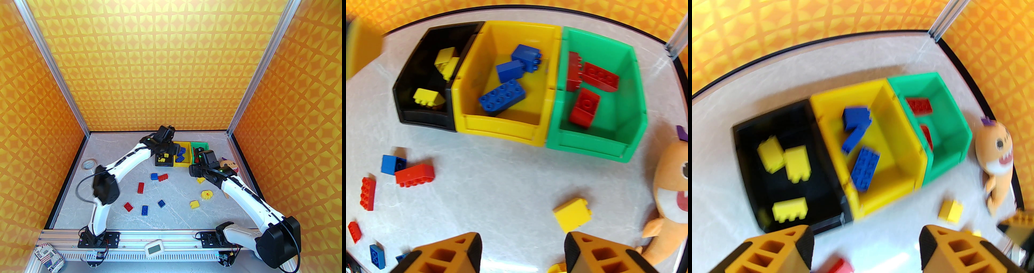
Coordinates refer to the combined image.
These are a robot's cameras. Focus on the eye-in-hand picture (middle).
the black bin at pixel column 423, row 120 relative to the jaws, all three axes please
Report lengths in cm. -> left by 14.4, up by 1.0, forward by 17.5
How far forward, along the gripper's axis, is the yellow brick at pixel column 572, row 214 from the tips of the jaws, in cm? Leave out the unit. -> 8.4
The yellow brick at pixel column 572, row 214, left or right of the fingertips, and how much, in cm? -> right by 6.3
